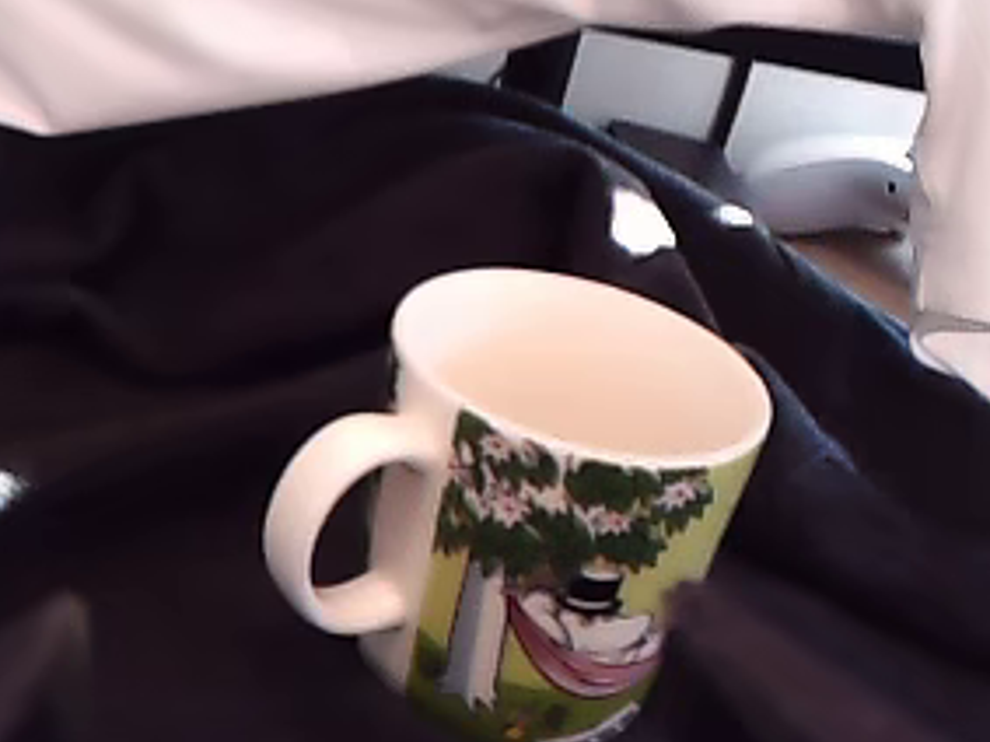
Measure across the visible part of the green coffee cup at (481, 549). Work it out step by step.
Physical span ≈ 10.4 cm
Edges: (412, 696), (608, 285)
Apparent span = √((608 - 412)² + (696 - 285)²) = 455 px
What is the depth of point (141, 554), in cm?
38.5
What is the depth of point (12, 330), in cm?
45.6
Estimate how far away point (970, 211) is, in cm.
42.8
